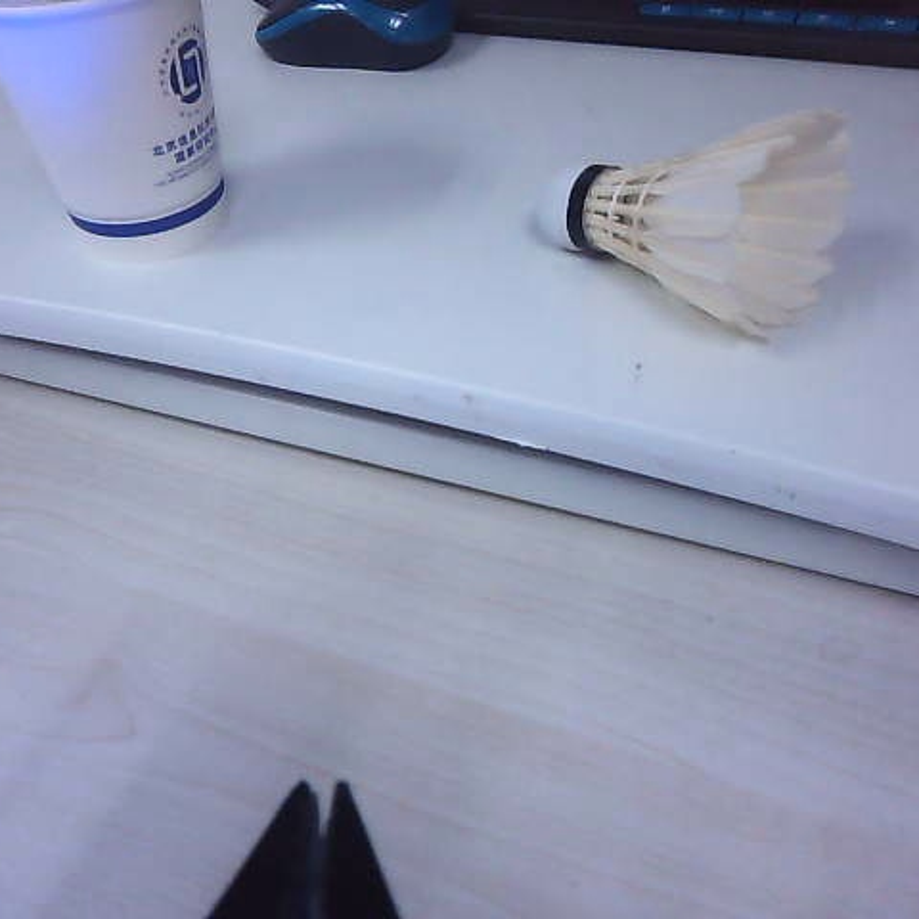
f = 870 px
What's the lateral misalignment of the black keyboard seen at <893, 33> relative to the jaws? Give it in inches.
7.8 inches right.
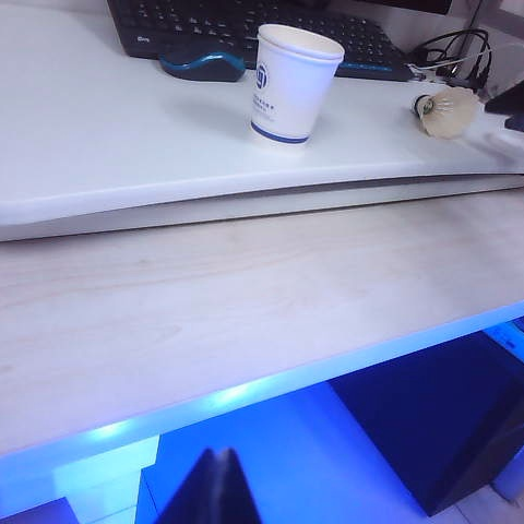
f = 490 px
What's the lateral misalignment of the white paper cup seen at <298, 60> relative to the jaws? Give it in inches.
1.1 inches right.
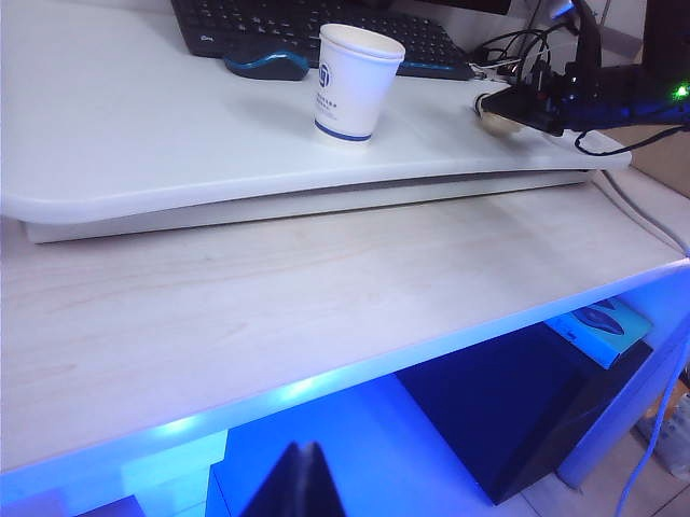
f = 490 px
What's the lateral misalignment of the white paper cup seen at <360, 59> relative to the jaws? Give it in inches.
0.4 inches right.
